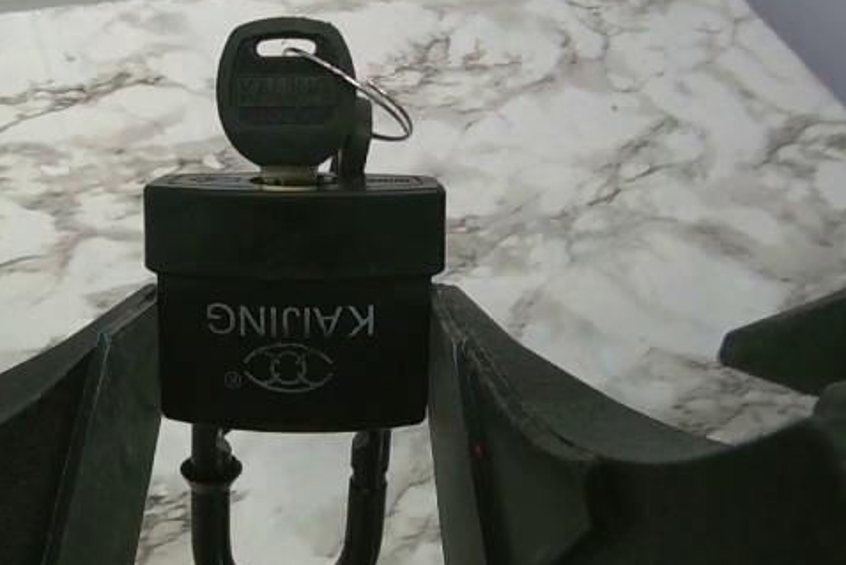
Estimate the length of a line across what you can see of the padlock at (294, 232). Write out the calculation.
Real span: about 7.7 cm
Opposite edges: (294, 20), (294, 431)
Span in the image = 431 - 20 = 411 px
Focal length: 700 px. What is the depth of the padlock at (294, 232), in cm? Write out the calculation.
Distance from the camera = focal length * real span / span in the image = 700 * 7.7 / 411 = 13.1 cm
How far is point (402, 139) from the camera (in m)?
0.435
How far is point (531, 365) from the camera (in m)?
0.098
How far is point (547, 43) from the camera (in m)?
0.531
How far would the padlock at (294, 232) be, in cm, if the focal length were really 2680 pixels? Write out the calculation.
Distance from the camera = focal length * real span / span in the image = 2680 * 7.7 / 411 = 50.2 cm
